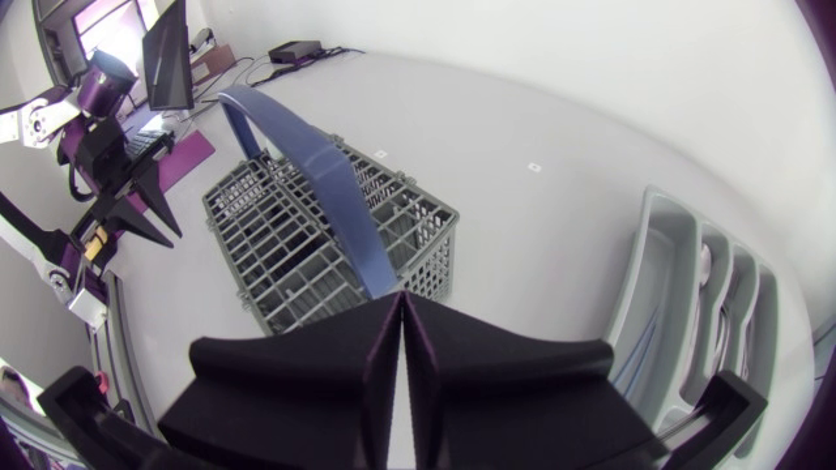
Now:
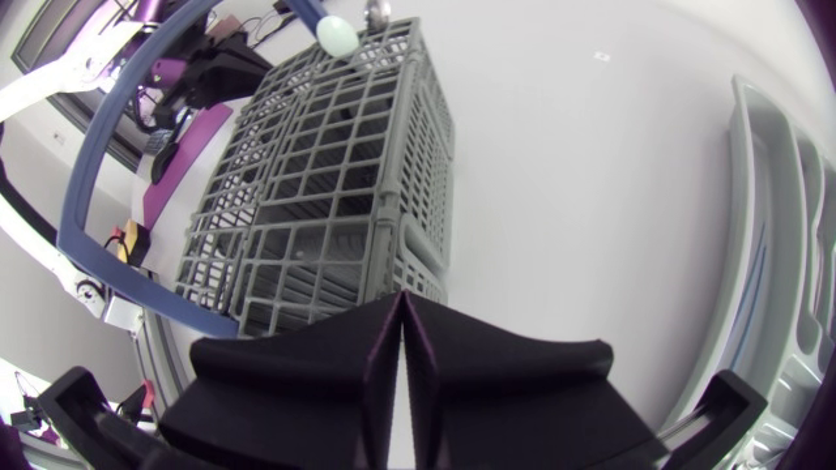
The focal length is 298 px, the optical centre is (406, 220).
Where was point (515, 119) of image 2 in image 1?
hidden
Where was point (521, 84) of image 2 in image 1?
[460, 186]
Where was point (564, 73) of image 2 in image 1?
[498, 181]
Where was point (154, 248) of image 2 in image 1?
[120, 255]
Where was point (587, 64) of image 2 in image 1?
[519, 174]
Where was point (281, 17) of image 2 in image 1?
[273, 67]
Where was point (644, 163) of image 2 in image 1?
[546, 259]
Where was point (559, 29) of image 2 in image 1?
[506, 138]
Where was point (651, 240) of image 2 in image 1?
[539, 318]
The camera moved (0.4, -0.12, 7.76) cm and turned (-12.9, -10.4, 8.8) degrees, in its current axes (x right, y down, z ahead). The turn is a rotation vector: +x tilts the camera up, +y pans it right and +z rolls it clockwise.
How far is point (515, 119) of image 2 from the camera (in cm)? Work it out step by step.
Match in image 1: hidden, so can't triangulate
Depth ≈ 25.5 cm
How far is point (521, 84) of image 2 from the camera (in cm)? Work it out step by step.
Match in image 1: (460, 186)
Lens distortion: too large to triangulate
Depth ≈ 27.3 cm
